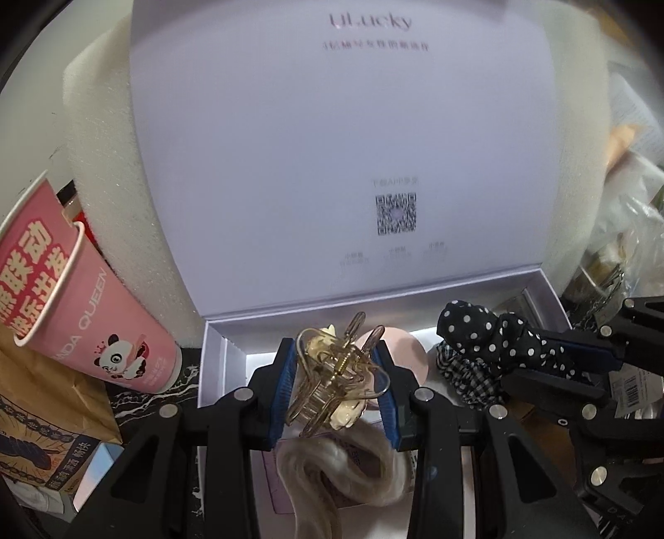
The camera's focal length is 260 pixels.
In this image, the depth of the spot at (230,271) is roughly 0.120 m.
In this image, the depth of the spot at (199,299) is roughly 0.128 m.
In this image, the depth of the spot at (207,218) is roughly 0.104 m.
